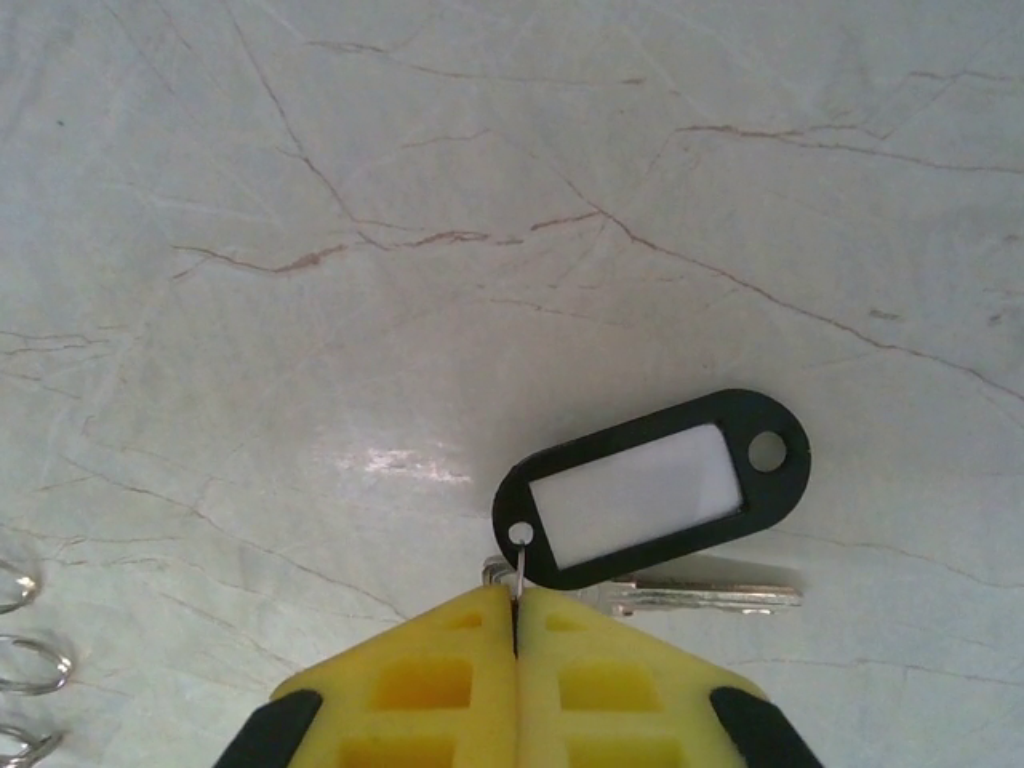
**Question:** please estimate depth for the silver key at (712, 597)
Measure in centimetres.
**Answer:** about 10.8 centimetres

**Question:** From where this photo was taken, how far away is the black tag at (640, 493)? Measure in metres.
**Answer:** about 0.104 metres

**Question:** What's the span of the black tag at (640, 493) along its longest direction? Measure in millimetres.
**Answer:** about 52 millimetres

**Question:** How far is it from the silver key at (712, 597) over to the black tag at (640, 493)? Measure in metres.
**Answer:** about 0.023 metres

